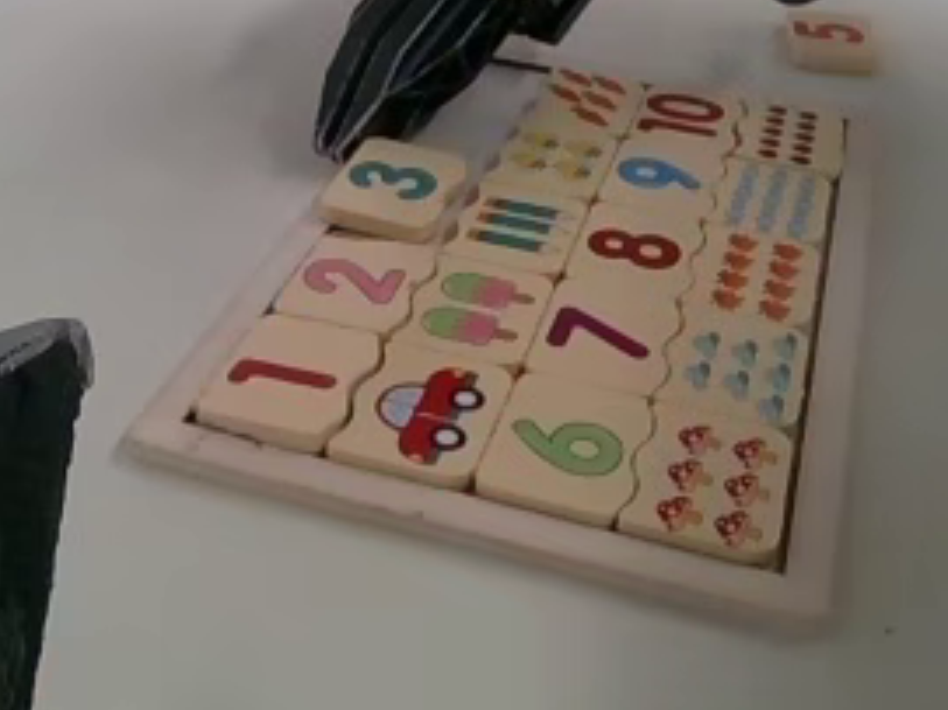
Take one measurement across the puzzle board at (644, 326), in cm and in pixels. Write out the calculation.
Actual size ≈ 13.0 cm
Edge pixels: (293, 233), (854, 382)
Size in the image = sqrt((854 - 293)^2 + (382 - 233)^2) = 580 px
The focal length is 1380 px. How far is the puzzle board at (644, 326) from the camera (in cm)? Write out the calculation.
Distance from the camera = focal length * actual size / size in the image = 1380 * 13.0 / 580 = 30.9 cm
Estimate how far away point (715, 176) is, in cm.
35.4
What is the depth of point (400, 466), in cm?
25.5
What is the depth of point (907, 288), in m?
0.321
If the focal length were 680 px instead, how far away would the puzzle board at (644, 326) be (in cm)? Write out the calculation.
Distance from the camera = focal length * actual size / size in the image = 680 * 13.0 / 580 = 15.2 cm
